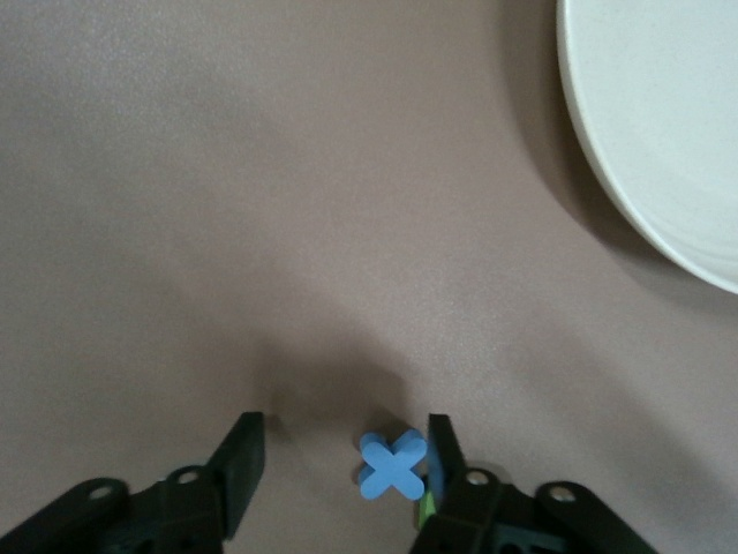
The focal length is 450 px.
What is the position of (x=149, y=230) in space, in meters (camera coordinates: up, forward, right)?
(0.017, 0.146, -0.073)

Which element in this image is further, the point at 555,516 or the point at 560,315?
the point at 560,315

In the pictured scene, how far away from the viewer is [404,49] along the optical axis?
6.07 inches

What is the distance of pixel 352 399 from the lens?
0.538 feet

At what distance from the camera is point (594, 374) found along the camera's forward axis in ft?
0.59

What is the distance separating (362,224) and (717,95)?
15.0cm

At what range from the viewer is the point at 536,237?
170 mm

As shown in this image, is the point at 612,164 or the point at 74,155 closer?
the point at 74,155

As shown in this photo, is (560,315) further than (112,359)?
Yes

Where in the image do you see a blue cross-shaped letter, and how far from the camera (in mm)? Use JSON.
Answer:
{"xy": [393, 466], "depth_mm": 161}

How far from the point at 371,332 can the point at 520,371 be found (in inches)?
2.43

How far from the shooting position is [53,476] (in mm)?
149

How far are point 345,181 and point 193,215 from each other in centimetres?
5.2

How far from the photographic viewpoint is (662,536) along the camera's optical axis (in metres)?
0.19

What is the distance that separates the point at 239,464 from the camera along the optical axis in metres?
0.13

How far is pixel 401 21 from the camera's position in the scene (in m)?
0.15

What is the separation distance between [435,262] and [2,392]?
150 mm

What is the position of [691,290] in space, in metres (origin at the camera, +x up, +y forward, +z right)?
(-0.003, 0.184, 0.133)
